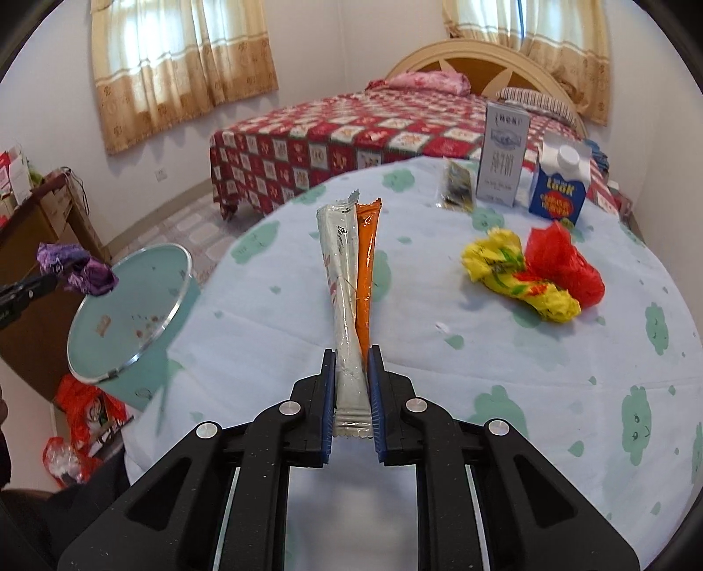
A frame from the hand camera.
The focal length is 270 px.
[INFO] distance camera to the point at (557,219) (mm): 270
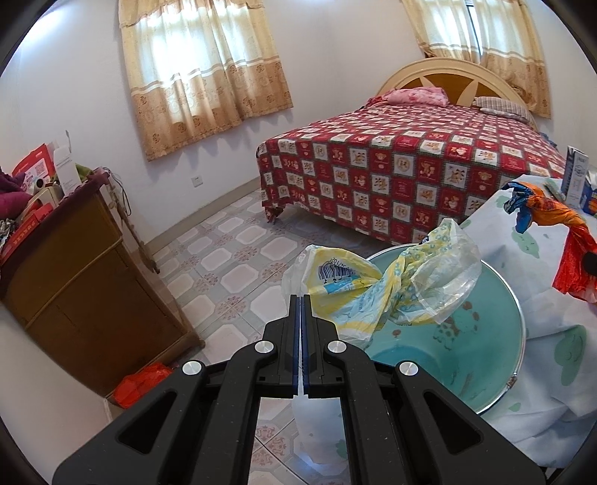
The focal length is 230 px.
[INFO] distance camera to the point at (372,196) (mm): 908
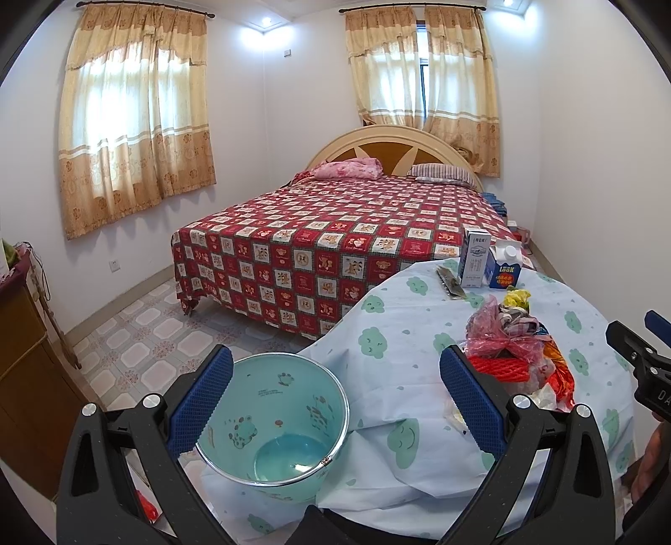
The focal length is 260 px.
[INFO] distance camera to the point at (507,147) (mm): 1954
